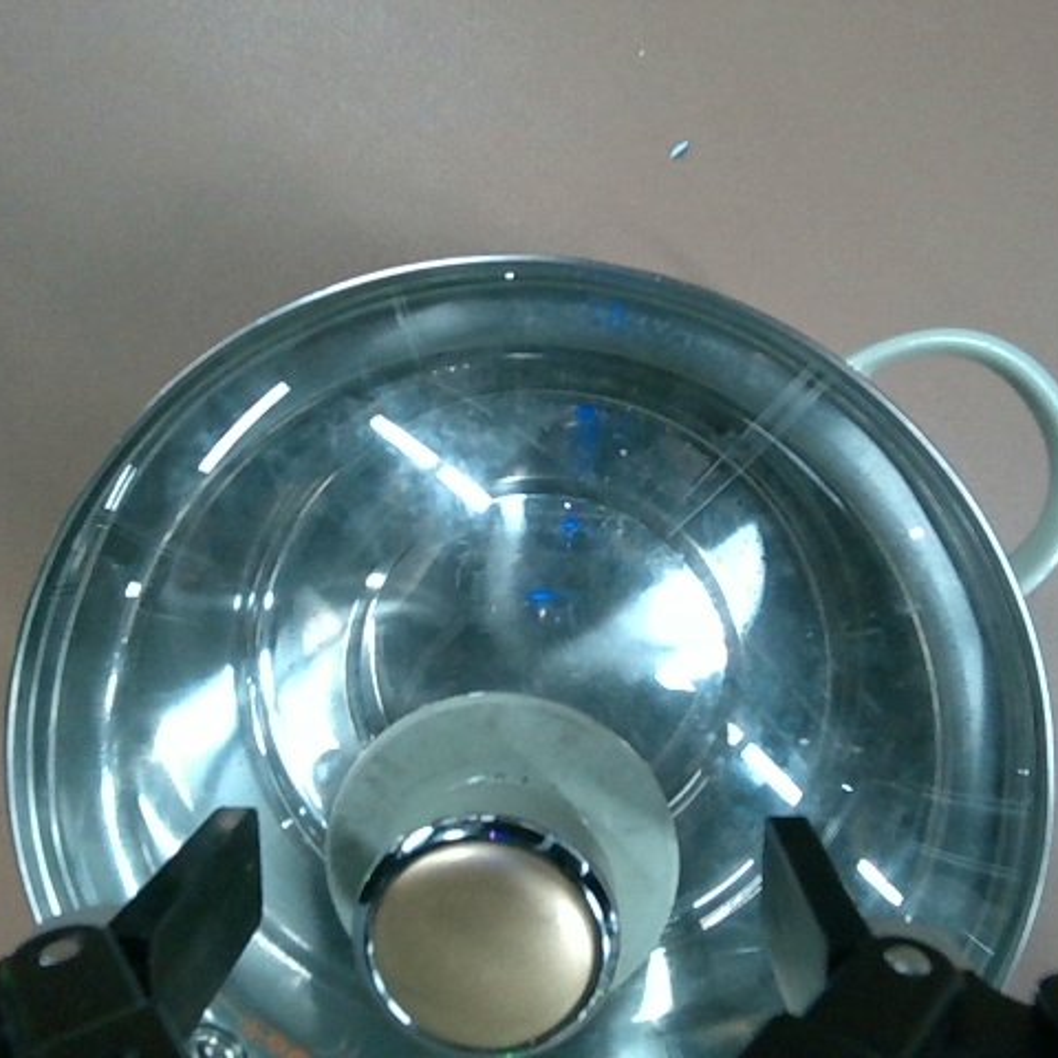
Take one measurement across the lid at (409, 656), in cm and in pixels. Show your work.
True size ≈ 22.9 cm
Edges: (16, 656), (1037, 656)
Apparent size = 1037 - 16 = 1021 px
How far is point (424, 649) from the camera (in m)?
0.283
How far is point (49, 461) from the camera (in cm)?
32.5
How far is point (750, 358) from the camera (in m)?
0.188
